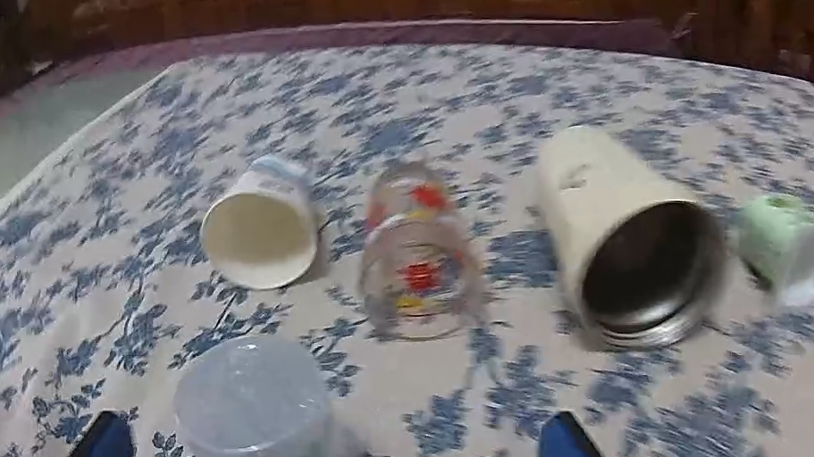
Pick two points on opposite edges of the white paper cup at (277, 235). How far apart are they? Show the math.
True size ≈ 6.9 cm
Opposite edges: (230, 189), (309, 265)
Size in the image = √((309 - 230)² + (265 - 189)²) = 110 px
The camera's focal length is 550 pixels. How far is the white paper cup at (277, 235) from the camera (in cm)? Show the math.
Depth = focal length · true size / size in the image = 550 · 6.9 / 110 = 34.5 cm
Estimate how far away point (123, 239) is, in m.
0.437
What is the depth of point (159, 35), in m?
1.549
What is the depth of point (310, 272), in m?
0.364
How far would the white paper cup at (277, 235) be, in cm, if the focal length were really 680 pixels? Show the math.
Depth = focal length · true size / size in the image = 680 · 6.9 / 110 = 42.7 cm
